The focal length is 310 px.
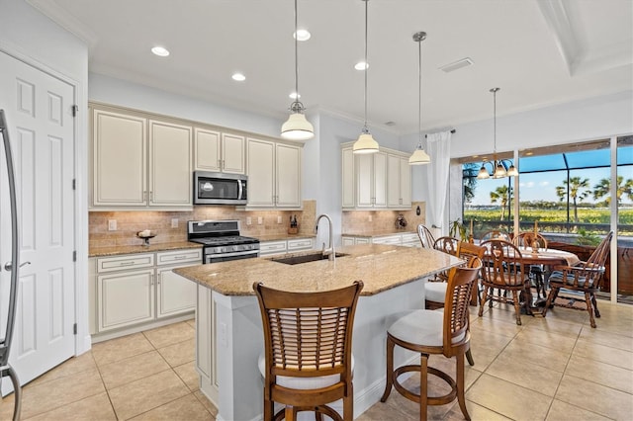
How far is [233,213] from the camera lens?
473 centimetres

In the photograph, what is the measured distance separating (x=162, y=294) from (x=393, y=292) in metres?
2.65

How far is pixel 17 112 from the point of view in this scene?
229 centimetres

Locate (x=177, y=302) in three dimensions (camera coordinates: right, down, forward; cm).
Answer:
(-165, 110, 366)

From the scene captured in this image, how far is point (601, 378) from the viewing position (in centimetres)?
247

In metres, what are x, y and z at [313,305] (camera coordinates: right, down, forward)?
(-0.01, 0.40, 1.29)

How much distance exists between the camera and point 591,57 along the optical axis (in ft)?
11.7

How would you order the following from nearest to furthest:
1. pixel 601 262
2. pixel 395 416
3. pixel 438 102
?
pixel 395 416
pixel 601 262
pixel 438 102

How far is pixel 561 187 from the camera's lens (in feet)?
16.4

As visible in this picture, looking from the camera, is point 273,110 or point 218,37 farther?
point 273,110

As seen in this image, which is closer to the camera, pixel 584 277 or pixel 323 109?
pixel 584 277

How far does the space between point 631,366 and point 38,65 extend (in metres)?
5.51

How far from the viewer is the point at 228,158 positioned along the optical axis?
172 inches

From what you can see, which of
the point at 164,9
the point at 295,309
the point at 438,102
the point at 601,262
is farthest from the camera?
the point at 438,102

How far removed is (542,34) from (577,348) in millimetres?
3015

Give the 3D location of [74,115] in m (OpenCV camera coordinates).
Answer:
(-2.19, -0.87, 2.80)

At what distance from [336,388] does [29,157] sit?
280cm

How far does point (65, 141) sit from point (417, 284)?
3.33 meters

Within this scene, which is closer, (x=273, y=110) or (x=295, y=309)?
(x=295, y=309)

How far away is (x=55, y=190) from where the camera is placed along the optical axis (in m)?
2.63

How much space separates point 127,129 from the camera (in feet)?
11.5

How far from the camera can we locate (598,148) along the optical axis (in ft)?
14.9

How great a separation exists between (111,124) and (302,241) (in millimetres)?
2896
